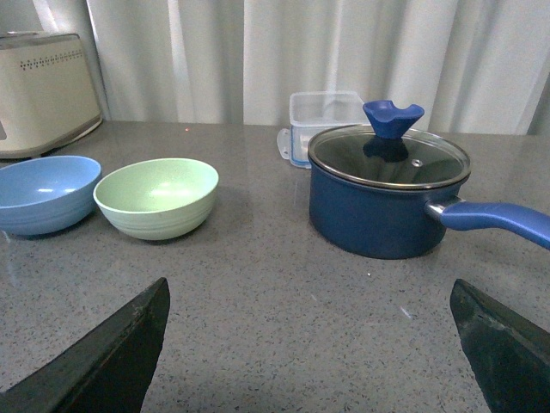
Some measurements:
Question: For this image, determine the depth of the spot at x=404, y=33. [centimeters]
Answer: 62.4 centimeters

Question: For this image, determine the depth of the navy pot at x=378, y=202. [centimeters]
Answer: 30.3 centimeters

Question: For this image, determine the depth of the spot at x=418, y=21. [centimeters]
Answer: 60.2 centimeters

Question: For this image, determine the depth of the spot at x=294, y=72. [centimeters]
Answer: 69.1 centimeters

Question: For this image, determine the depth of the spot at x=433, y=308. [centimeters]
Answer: 29.4 centimeters

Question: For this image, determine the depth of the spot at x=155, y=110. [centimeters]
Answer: 77.1 centimeters

